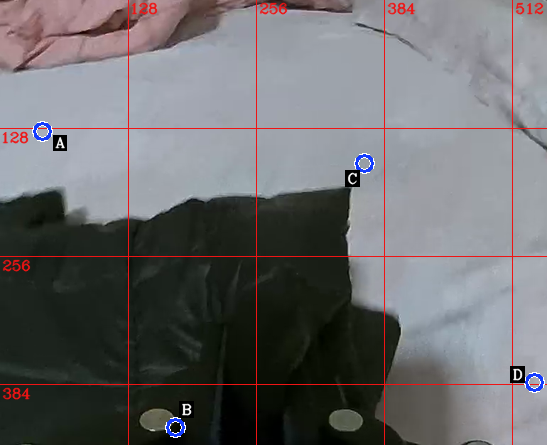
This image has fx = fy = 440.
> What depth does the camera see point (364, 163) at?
364 mm
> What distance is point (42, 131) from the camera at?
425 mm
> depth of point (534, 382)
202 mm
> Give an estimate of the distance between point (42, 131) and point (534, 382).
497 mm
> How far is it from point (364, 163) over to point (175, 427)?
318 mm
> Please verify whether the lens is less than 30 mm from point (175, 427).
no
